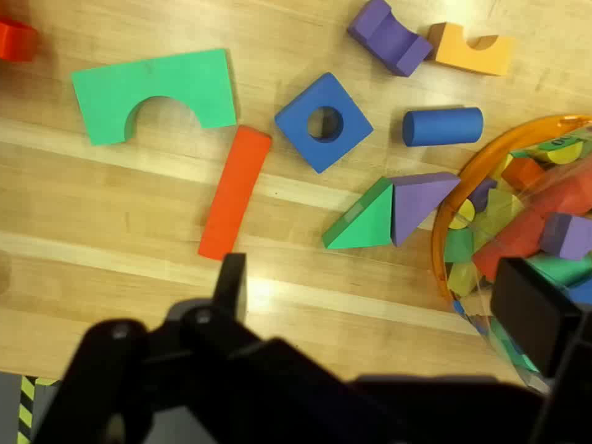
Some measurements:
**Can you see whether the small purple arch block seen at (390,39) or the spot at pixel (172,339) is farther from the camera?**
The small purple arch block seen at (390,39).

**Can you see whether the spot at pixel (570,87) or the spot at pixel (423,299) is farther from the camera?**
The spot at pixel (423,299).

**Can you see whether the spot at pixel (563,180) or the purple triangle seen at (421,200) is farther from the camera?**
The purple triangle seen at (421,200).

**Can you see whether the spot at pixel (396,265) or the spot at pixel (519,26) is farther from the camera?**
The spot at pixel (396,265).

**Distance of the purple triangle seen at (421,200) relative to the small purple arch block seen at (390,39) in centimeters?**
17.2cm.

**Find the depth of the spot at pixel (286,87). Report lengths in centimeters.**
49.0cm.

